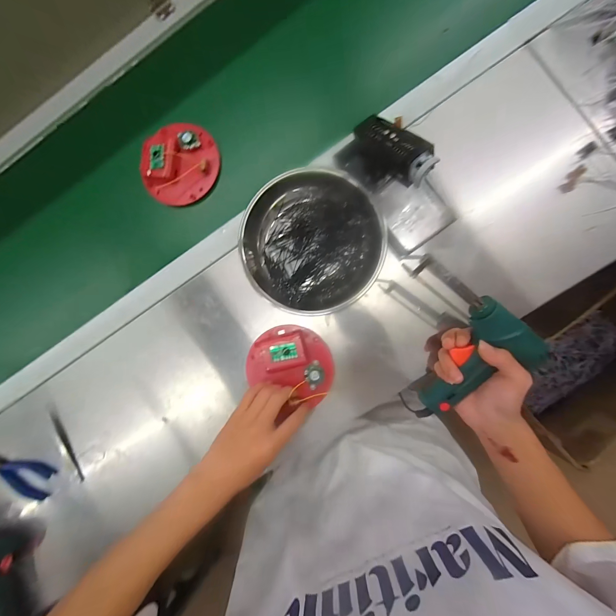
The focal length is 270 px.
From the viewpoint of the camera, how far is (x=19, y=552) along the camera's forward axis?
42.0 cm

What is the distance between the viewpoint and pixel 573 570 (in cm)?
26.8

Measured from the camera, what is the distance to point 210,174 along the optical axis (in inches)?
16.11

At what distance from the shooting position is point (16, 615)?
0.41 m

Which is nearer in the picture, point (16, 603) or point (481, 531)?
point (481, 531)

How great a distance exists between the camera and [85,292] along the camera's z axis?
1.19 metres

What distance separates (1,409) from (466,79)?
2.801 feet

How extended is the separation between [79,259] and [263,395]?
1.16m

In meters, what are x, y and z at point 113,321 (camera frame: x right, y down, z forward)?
(-0.314, 0.022, 0.442)

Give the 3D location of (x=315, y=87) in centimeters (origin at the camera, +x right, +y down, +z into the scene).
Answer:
(2.5, -70.6, 87.6)

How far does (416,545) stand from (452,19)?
105.9 centimetres

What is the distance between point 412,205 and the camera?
36.7cm

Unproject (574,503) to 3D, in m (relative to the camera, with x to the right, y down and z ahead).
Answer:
(0.288, 0.212, 0.295)

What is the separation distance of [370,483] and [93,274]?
130.3 centimetres

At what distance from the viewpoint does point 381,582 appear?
0.713 feet

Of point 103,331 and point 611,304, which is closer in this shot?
point 103,331

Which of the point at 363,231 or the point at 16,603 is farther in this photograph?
the point at 16,603

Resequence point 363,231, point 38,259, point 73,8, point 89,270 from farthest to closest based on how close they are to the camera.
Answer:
point 89,270 > point 38,259 > point 73,8 > point 363,231

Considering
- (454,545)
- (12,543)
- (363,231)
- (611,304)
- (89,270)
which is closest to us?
(454,545)

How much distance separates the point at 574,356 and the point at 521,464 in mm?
846

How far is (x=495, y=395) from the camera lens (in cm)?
30.5

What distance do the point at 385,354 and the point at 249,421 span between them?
1.677 feet

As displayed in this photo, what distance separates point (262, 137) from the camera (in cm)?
93.3
